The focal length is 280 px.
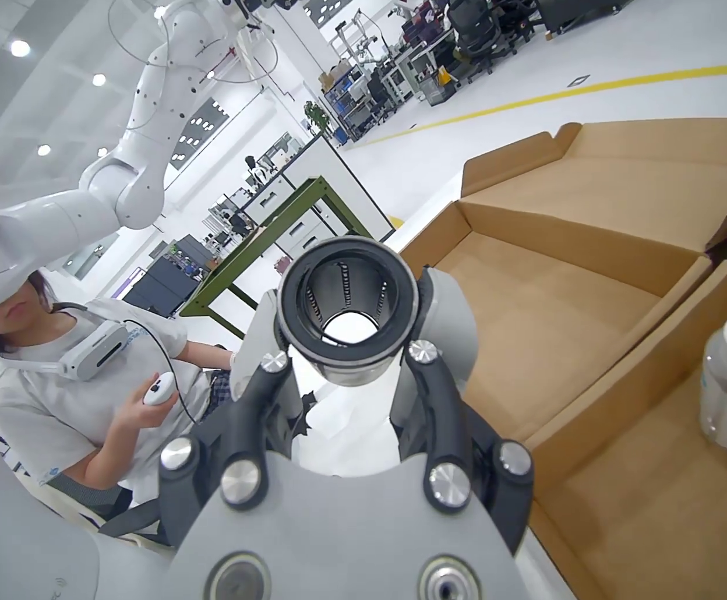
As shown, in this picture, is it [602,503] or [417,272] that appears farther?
[417,272]

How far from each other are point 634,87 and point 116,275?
7.913 m

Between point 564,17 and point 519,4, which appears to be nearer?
point 564,17

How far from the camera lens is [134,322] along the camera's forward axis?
69.5 cm

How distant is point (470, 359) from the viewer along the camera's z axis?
0.319 ft

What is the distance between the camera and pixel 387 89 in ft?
17.381

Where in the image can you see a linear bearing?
[348, 310]

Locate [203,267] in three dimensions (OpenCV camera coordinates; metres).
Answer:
(-3.259, -0.649, 5.417)

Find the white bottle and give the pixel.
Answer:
[721,383]

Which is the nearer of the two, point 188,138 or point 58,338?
point 58,338

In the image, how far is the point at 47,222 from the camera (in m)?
0.350

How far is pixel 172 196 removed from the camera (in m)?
5.546

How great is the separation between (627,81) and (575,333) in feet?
7.069

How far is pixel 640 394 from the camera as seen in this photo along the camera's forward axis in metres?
0.184

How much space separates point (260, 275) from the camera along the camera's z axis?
4.069 m

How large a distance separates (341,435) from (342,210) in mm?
799

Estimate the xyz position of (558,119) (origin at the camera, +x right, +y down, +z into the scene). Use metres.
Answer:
(1.200, -1.107, 1.616)

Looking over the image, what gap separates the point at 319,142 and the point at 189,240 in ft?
16.403

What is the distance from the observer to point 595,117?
1.389 m
